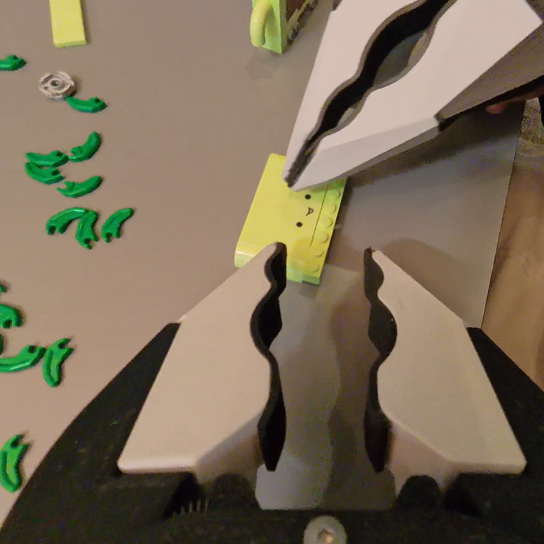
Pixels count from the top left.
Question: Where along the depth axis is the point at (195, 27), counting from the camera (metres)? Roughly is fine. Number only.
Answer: 0.24

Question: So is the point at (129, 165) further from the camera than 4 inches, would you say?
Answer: yes

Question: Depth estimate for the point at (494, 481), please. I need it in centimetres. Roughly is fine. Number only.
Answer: 5

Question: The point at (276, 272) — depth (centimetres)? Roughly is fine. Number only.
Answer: 12

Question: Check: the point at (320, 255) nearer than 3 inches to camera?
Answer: no

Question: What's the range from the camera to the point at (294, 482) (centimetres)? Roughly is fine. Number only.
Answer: 14

